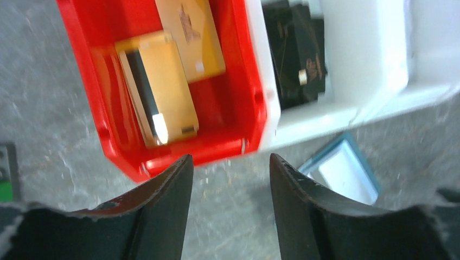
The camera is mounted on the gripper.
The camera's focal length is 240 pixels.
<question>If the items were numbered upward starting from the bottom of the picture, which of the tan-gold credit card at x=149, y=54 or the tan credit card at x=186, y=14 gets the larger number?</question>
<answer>the tan credit card</answer>
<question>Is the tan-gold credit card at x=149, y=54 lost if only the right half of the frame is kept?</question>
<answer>yes</answer>
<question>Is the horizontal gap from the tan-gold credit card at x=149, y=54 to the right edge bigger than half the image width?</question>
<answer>yes</answer>
